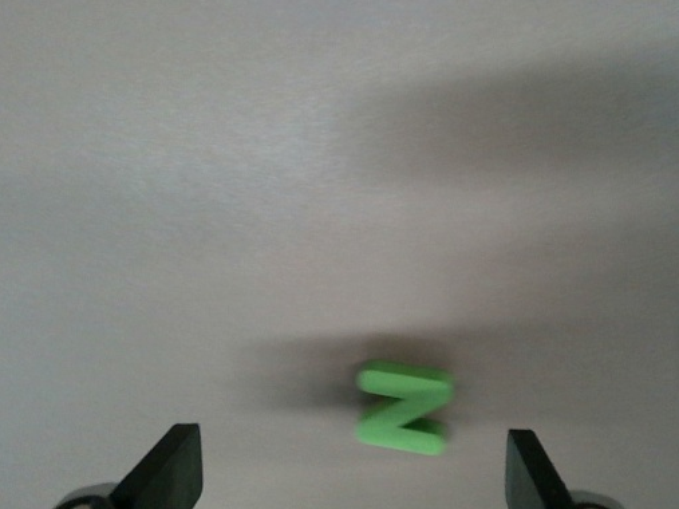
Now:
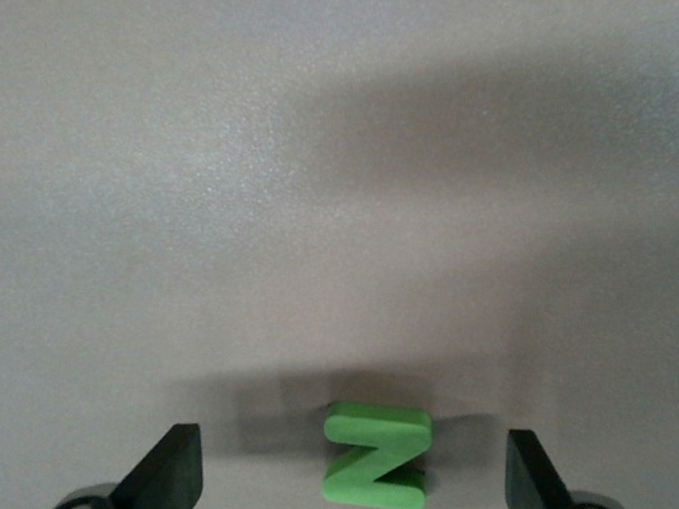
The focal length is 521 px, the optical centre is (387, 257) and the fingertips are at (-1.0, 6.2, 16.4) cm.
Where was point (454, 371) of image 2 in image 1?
[472, 338]
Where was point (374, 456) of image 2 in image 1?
[401, 406]
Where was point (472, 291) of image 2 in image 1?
[491, 270]
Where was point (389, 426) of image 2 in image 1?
[415, 381]
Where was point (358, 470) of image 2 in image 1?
[387, 418]
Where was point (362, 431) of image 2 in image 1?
[391, 385]
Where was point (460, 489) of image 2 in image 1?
[476, 438]
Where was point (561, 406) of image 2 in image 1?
[568, 373]
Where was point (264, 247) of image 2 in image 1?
[314, 227]
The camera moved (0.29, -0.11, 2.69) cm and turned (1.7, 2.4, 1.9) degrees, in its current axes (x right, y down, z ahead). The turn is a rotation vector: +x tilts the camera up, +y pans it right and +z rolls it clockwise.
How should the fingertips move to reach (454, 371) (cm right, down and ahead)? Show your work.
Match in image 1: (472, 338)
Lens distortion: small
Corrected for the turn = (472, 338) rotated by (-1.7, -2.4, -1.9) degrees = (453, 351)
Disparity in y = 351 - 371 = -20 px
Pixels from centre = 351 - 257 = 94 px
Depth = (focal length × move down - pixels from centre × move ahead) / disparity = (521 × (-0.11) - 94 × 2.69) / (-20) = (-57.31 - 252.86) / (-20) = -310.17 / (-20) = 15.5 cm
Right of the camera = (x - centre x) × depth / focal length = (454 - 387) × 15.5 / 521 = 2.0 cm
Down from the camera = (y - centre y) × depth / focal length = (371 - 257) × 15.5 / 521 = 3.4 cm
From the fingertips = (right, down, depth) - fingertips = (2.0, 3.4, 15.5) - (-1.0, 6.2, 16.4) = (3.0, -2.8, -0.9) cm
Is that point where the fingertips would close? no
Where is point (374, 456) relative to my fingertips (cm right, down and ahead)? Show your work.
Match in image 1: (401, 406)
Lens distortion: small
Corrected for the turn = (401, 406) rotated by (-1.7, -2.4, -1.9) degrees = (384, 423)
Disparity in y = 423 - 456 = -33 px
Pixels from centre = 423 - 257 = 166 px
Depth = (focal length × move down - pixels from centre × move ahead) / disparity = (521 × (-0.11) - 166 × 2.69) / (-33) = (-57.31 - 446.54) / (-33) = -503.85 / (-33) = 15.3 cm
Right of the camera = (x - centre x) × depth / focal length = (374 - 387) × 15.3 / 521 = -0.4 cm
Down from the camera = (y - centre y) × depth / focal length = (456 - 257) × 15.3 / 521 = 5.8 cm
From the fingertips = (right, down, depth) - fingertips = (-0.4, 5.8, 15.3) - (-1.0, 6.2, 16.4) = (0.6, -0.4, -1.1) cm
Is that point where the fingertips would close? yes
